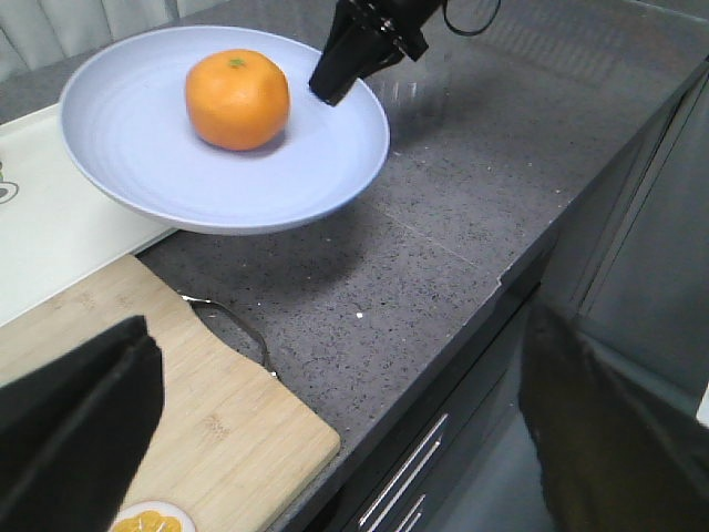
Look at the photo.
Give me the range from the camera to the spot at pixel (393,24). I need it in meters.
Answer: It's roughly 0.413 m from the lens.
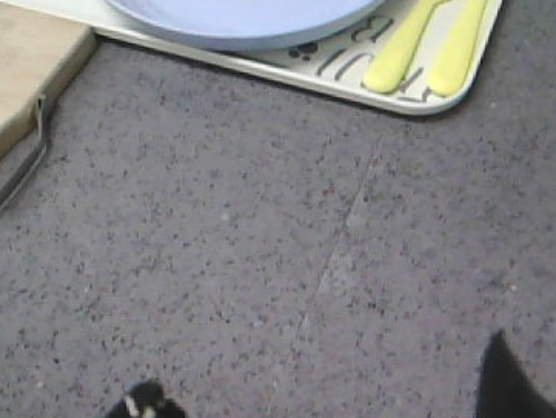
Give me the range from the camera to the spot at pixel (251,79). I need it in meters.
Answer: It's roughly 0.468 m from the lens.
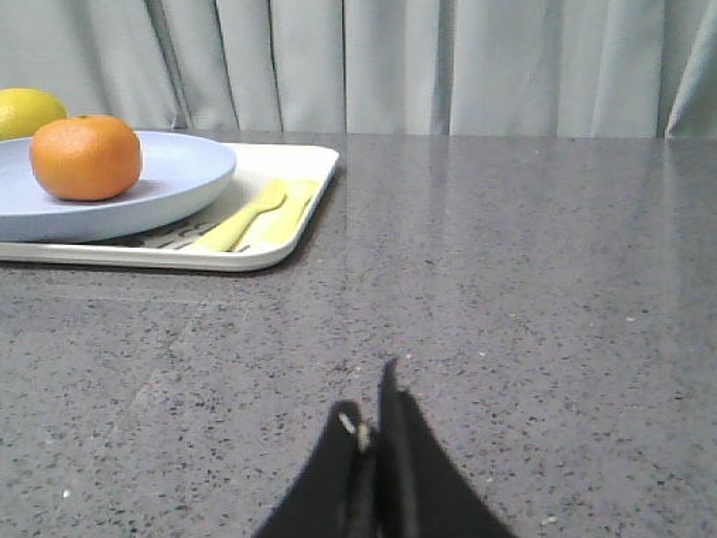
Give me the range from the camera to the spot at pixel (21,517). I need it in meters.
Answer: It's roughly 0.232 m from the lens.
